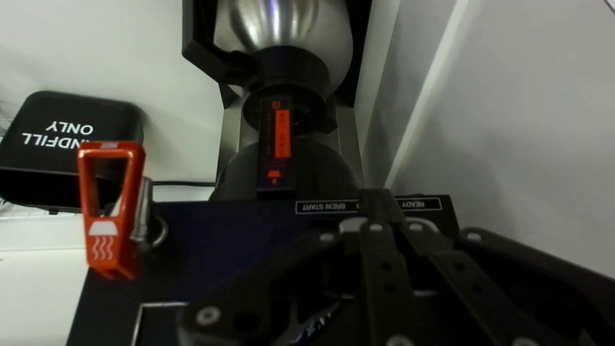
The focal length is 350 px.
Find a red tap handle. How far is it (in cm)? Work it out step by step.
Pixel: (109, 246)
Opposite edges: (111, 142), (111, 278)
Apparent span = 278 − 142 = 136 px
Physical span ≈ 6.5 cm
Depth = focal length × physical span ÷ apparent span = 350 × 6.5 ÷ 136 = 16.7 cm
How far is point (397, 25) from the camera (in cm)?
49.5
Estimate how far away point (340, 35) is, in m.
0.403
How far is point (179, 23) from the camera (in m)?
0.498
